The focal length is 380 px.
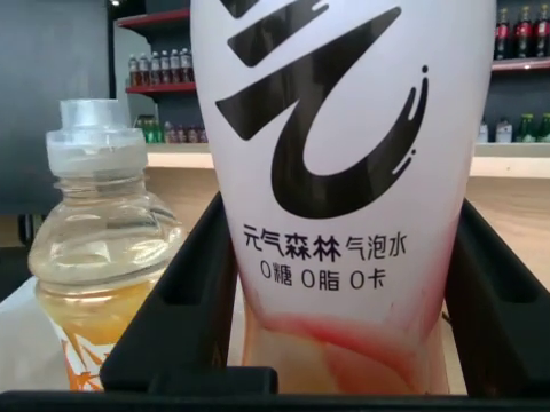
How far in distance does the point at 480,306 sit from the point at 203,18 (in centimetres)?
8.2

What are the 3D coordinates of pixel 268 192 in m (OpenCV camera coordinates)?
(-0.001, -0.003, 0.075)

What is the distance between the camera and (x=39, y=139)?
21.34 inches

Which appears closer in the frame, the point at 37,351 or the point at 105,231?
the point at 105,231

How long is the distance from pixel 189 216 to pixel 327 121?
1.889 feet

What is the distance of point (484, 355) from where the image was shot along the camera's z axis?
0.076 m

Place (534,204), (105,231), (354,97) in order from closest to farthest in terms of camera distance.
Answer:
(354,97) < (105,231) < (534,204)

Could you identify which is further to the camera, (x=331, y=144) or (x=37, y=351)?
(x=37, y=351)

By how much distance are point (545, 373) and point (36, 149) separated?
618mm

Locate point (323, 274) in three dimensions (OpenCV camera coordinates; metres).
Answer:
(0.011, 0.015, 0.079)

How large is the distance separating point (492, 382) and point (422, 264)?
1.06 inches

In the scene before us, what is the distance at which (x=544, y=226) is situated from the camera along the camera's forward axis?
1.333 ft

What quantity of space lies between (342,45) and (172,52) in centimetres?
220.4

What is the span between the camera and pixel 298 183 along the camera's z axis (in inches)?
2.82

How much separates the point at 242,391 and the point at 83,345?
14.0 cm

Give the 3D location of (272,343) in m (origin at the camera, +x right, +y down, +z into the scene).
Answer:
(-0.001, 0.035, 0.096)

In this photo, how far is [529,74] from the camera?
5.108 ft

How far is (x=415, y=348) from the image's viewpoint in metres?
0.091

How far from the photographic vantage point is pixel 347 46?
5.9 cm

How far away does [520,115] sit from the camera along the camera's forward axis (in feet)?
5.291

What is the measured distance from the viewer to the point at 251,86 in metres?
0.067

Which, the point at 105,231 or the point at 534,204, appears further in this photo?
the point at 534,204

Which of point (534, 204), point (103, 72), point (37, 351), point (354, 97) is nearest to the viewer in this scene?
point (354, 97)
